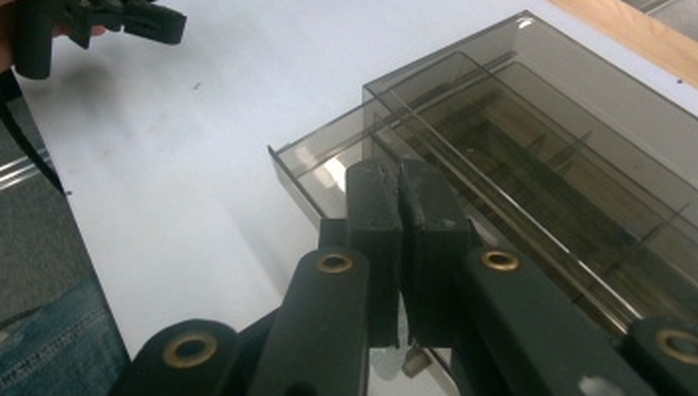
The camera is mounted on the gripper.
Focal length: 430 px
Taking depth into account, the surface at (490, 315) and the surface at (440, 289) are 18 mm apart.
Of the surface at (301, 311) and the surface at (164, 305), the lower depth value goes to the surface at (301, 311).
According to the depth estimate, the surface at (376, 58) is 412 mm from the camera.
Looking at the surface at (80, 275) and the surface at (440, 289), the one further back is the surface at (80, 275).
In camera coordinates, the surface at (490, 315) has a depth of 64 mm.
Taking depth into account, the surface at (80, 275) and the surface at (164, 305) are 943 mm apart.
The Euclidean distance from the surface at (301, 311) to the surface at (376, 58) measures 380 mm.
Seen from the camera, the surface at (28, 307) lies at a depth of 1009 mm.
